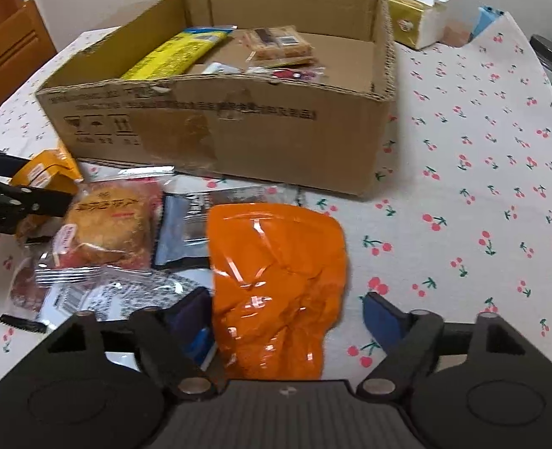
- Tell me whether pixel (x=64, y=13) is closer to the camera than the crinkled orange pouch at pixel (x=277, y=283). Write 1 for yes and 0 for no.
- 0
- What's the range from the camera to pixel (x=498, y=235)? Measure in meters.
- It's 0.175 m away.
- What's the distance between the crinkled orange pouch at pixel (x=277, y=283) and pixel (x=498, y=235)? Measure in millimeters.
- roughly 159 mm
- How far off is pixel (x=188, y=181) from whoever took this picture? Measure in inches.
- Roughly 8.3 in.
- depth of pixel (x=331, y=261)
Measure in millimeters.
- 141 mm, roughly.
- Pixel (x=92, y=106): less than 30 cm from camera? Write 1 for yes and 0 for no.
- 1
